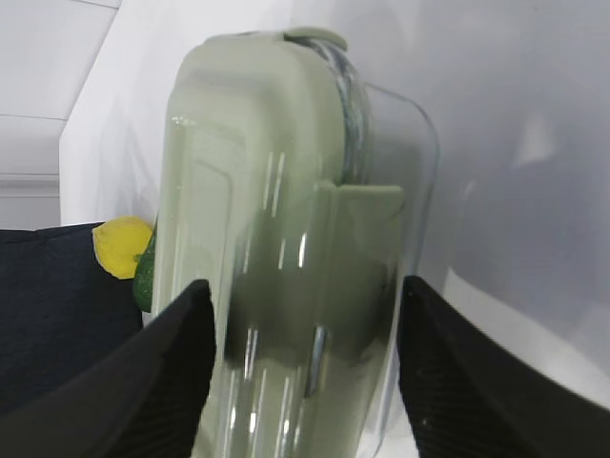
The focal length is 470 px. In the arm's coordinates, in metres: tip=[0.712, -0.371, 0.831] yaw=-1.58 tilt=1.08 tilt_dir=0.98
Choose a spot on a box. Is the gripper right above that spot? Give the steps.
Box: pixel (276, 173)
Where the gripper would land: (302, 310)
Offset right in the picture ≈ 0.015 m (as if seen from straight overhead; perspective puts the point's pixel left of the landing spot)
Offset up in the picture ≈ 0.032 m
Picture right, in the arm's axes = (cos(yaw), sin(yaw)) = (cos(-1.58), sin(-1.58)) = (-0.009, -1.000)
Picture up, in the arm's axes = (-sin(yaw), cos(yaw)) = (1.000, -0.009)
Move = offset right · picture right + offset up · picture up = 0.015 · (-0.009, -1.000) + 0.032 · (1.000, -0.009) = (0.032, -0.015) m
Goal = tip + move = (0.712, -0.371) + (0.032, -0.015) = (0.744, -0.386) m
Length of the move = √(0.032² + (-0.015)²) = 0.035 m
Lined up (within 0.02 m)? 0.035 ≥ 0.02, so no
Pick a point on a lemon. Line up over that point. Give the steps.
Lemon: pixel (122, 246)
Where the gripper would land: (302, 310)
Offset right in the picture ≈ -0.290 m
Offset up in the picture ≈ 0.019 m
Picture right, in the arm's axes = (cos(yaw), sin(yaw)) = (cos(-1.58), sin(-1.58)) = (-0.009, -1.000)
Picture up, in the arm's axes = (-sin(yaw), cos(yaw)) = (1.000, -0.009)
Move = offset right · picture right + offset up · picture up = -0.290 · (-0.009, -1.000) + 0.019 · (1.000, -0.009) = (0.022, 0.290) m
Goal = tip + move = (0.712, -0.371) + (0.022, 0.290) = (0.734, -0.081) m
Length of the move = √(0.022² + 0.290²) = 0.291 m
Lined up already (within 0.02 m)? 0.291 ≥ 0.02, so no
